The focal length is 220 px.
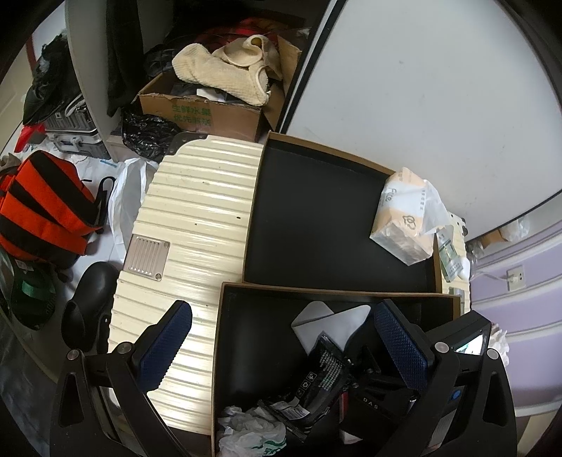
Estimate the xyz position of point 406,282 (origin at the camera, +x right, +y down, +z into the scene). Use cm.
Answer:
(19.4, 7.3, 29.4)

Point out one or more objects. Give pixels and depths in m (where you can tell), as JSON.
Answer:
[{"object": "cream suitcase", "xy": [190, 225], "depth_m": 0.251}, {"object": "wrapped tissue pack", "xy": [404, 218], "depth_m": 0.257}, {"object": "white cloth", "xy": [330, 320], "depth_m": 0.237}, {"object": "black printed packet", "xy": [323, 373], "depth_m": 0.185}, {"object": "black shoe", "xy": [88, 309]}, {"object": "socket", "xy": [516, 278]}]

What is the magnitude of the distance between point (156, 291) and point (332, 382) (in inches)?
8.56

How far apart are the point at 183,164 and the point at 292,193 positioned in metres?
0.167

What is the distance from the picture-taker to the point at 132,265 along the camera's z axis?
216mm

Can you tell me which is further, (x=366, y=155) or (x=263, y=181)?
(x=366, y=155)

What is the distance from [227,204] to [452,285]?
43.8 centimetres

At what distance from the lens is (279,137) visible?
0.970 ft

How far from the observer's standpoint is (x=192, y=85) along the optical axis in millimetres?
432

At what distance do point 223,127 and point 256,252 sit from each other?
0.368 m

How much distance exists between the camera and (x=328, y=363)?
0.194m

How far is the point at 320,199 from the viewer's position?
30.5 cm

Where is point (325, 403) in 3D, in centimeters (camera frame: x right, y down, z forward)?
(4.2, 16.8, 16.5)

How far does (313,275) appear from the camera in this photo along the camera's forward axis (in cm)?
26.1

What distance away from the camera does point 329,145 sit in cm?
37.1

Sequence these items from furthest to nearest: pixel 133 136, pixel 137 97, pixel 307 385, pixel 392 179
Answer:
pixel 133 136
pixel 137 97
pixel 392 179
pixel 307 385

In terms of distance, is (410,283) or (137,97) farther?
(137,97)

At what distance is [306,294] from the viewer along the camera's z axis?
7.56 inches
